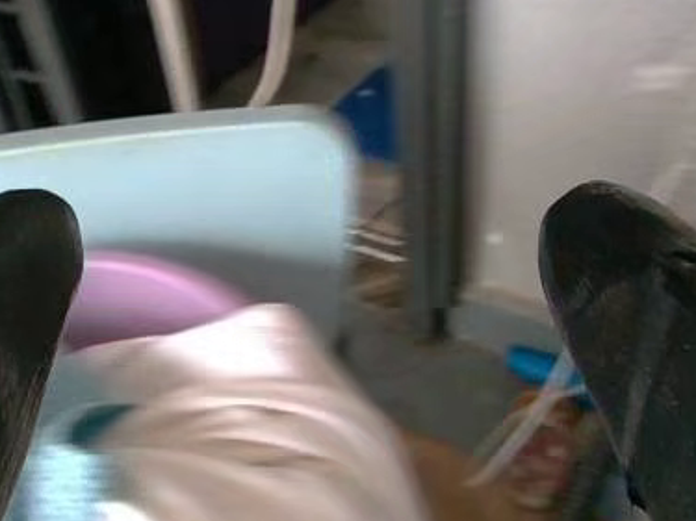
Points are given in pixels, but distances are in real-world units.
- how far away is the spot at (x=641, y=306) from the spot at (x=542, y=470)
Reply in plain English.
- 92.0 cm or so.
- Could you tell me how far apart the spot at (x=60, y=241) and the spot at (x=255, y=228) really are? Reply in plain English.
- Close to 35.5 cm.
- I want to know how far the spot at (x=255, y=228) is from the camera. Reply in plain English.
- I'd estimate 45.2 cm.
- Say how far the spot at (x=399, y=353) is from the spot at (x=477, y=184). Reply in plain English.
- Around 28.5 cm.
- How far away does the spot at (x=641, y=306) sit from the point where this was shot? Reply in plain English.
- It's about 8.4 cm away.
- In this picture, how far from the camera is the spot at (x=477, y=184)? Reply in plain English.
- About 94.1 cm from the camera.
